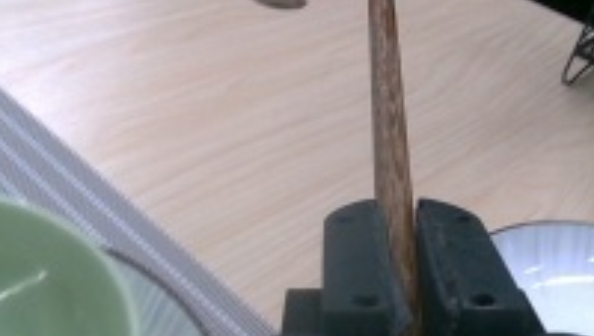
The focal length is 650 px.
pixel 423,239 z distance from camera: 3.5 inches
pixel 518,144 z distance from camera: 16.4 inches
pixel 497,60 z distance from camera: 20.4 inches
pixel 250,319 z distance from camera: 10.4 inches
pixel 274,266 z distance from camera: 11.5 inches
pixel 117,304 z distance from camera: 6.6 inches
